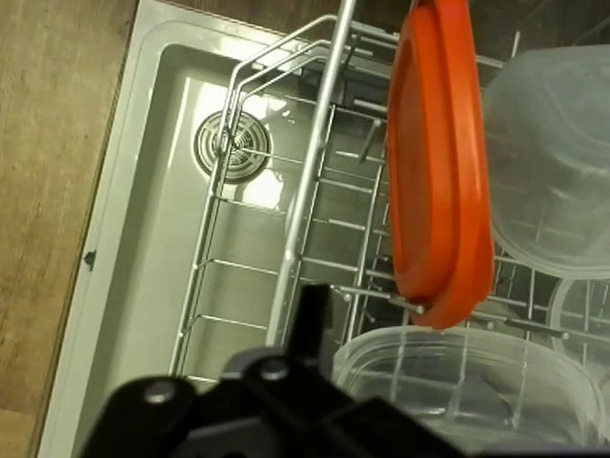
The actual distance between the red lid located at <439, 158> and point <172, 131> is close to 562 millimeters.
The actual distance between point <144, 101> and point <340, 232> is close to 261 millimeters.
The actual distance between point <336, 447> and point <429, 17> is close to 228 millimeters.
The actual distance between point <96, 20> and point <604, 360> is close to 831 millimeters.
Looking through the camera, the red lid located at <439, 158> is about 249 millimeters away.
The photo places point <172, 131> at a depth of 767 millimeters.
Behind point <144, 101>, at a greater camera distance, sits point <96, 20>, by 196 millimeters.
